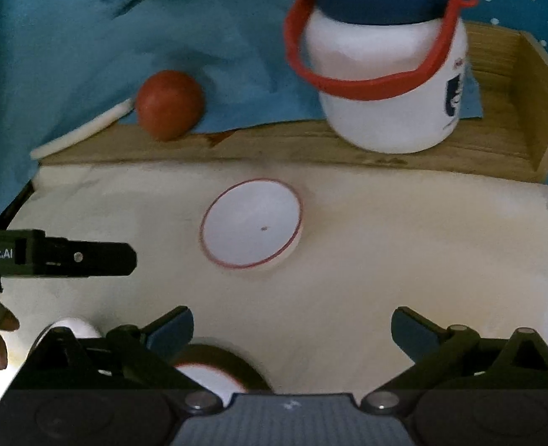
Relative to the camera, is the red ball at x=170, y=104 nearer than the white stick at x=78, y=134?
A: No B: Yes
B
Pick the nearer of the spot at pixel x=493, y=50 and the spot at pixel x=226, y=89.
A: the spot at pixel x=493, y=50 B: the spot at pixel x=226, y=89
A
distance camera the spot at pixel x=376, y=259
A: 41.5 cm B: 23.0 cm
B
